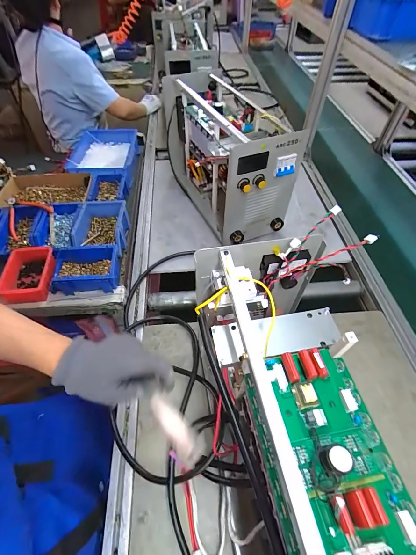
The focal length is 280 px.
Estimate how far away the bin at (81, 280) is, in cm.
69.2
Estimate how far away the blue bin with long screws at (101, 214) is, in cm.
77.9
